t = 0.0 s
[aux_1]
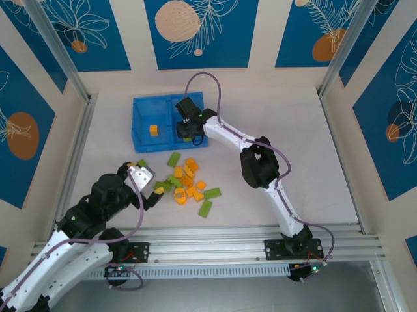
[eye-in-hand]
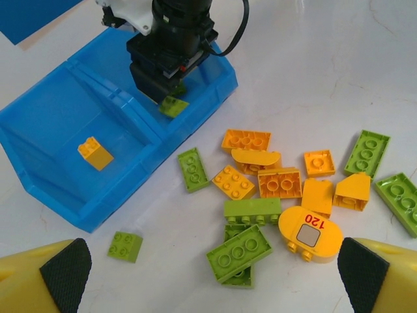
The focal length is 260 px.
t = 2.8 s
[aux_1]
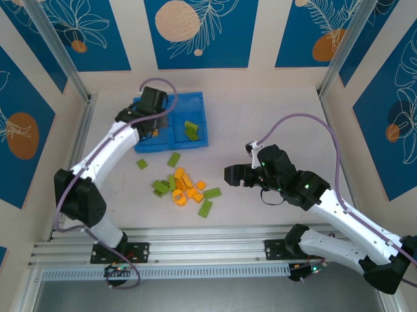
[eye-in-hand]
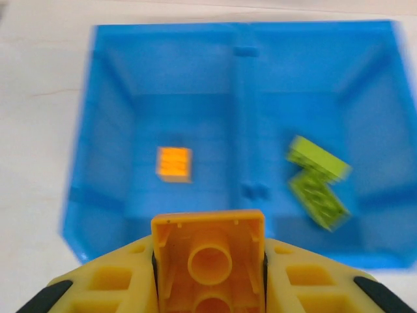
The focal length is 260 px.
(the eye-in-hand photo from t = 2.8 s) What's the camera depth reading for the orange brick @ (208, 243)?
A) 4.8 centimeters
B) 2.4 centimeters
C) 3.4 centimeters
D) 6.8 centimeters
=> D
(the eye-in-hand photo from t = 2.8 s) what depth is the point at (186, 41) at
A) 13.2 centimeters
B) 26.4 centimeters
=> B
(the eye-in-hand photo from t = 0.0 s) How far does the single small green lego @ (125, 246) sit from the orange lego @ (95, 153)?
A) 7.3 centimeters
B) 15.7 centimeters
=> B
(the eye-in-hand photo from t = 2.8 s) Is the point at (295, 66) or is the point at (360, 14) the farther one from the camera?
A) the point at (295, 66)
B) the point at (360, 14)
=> B
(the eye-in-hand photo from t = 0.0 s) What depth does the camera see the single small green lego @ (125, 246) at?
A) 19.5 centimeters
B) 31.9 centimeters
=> B
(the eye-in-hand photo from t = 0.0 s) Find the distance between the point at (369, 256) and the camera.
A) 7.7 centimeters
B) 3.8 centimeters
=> A
